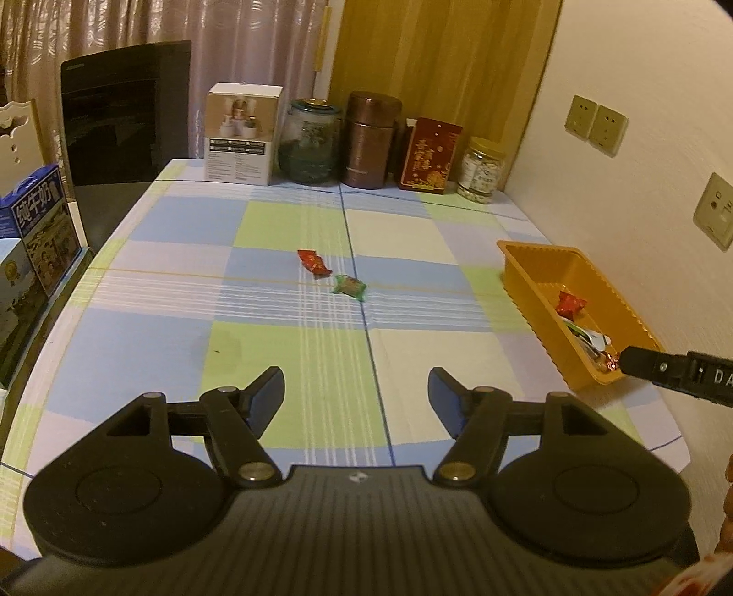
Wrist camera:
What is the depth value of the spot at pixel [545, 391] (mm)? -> 364 millimetres or so.
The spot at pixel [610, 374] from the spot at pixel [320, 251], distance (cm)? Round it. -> It's about 43 centimetres.
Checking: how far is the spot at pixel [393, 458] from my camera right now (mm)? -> Maybe 282 millimetres.
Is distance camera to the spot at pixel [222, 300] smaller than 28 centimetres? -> No
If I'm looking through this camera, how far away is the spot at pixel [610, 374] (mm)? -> Close to 308 millimetres.
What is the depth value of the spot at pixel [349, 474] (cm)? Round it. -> Somewhere near 6 centimetres.
